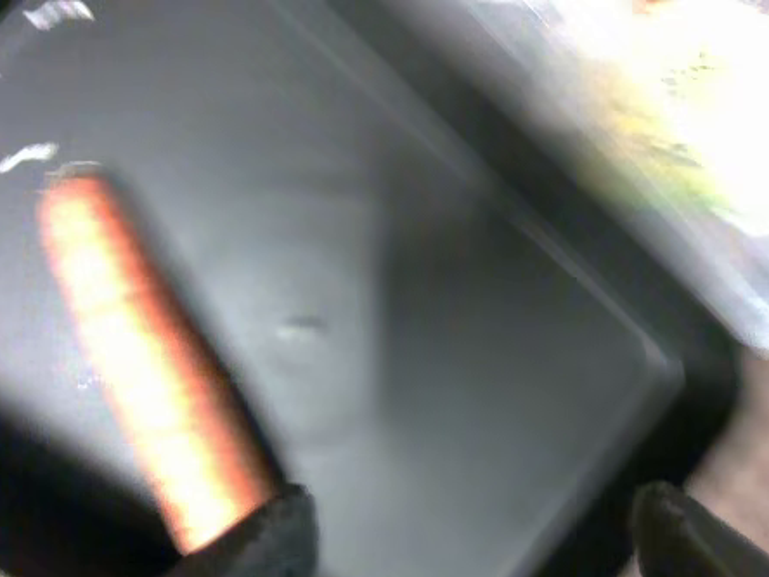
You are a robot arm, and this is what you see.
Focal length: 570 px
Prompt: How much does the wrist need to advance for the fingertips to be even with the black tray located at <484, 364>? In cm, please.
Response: About 11.0 centimeters.

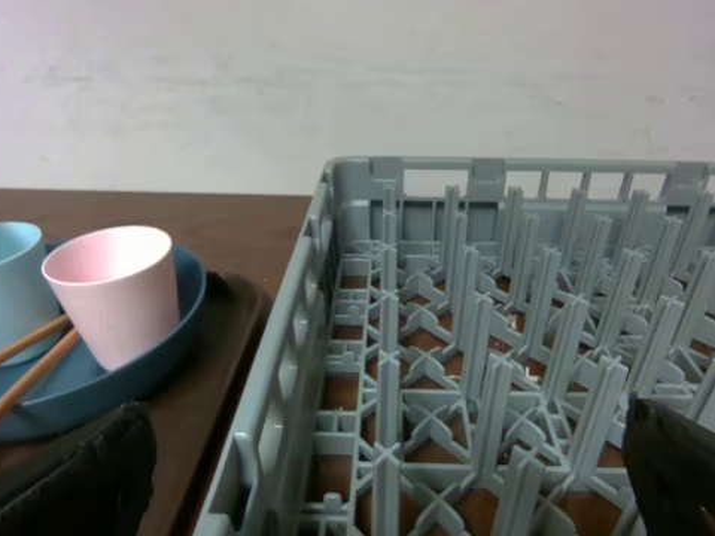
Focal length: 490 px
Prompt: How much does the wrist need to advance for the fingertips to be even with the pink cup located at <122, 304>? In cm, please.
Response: About 18.3 centimeters.

